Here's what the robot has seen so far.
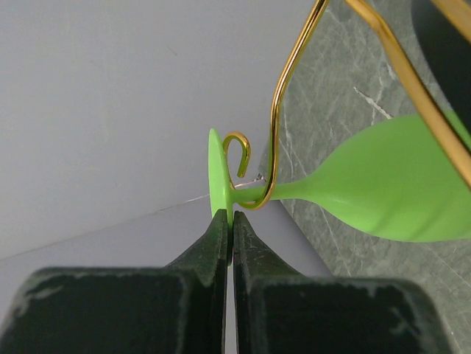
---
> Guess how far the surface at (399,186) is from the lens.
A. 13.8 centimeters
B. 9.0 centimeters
A
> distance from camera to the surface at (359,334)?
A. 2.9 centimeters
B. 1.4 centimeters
A
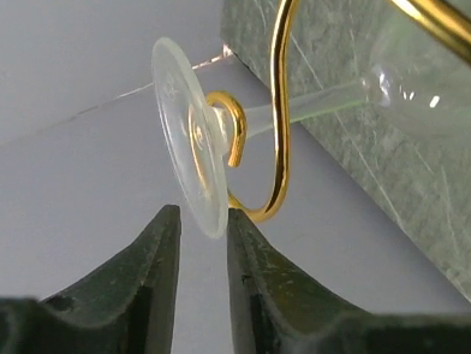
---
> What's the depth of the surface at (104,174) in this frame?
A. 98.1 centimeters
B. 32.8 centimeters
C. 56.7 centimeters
C
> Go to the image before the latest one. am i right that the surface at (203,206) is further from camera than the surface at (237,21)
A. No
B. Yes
B
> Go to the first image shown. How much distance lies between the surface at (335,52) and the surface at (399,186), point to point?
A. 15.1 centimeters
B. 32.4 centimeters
B
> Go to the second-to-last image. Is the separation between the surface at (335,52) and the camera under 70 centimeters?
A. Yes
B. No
A
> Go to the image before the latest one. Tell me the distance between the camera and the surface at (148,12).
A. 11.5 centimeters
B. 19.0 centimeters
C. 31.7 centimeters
C
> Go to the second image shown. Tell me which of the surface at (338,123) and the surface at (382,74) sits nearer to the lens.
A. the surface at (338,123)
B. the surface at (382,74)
B
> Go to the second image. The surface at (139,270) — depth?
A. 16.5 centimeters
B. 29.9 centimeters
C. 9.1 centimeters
C
